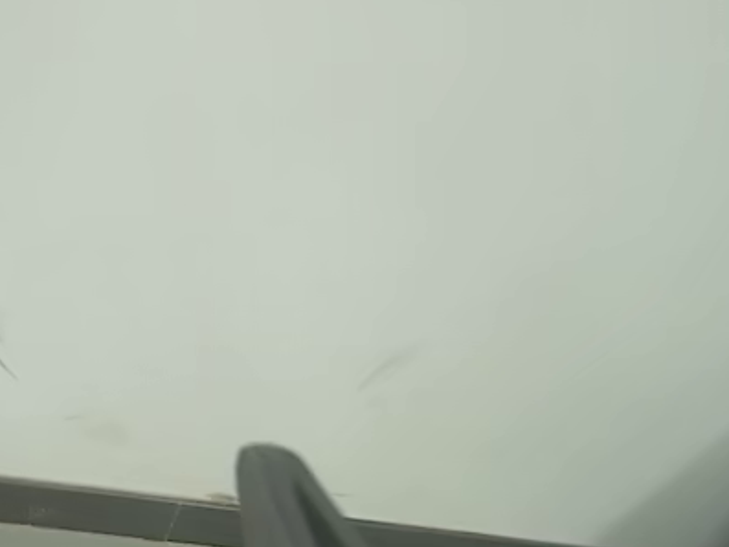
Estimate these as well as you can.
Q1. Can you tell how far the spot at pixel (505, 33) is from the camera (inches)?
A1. 18.6

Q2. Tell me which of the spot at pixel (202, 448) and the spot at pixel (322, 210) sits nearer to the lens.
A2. spot at pixel (322, 210)

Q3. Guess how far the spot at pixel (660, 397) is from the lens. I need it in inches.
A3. 25.8

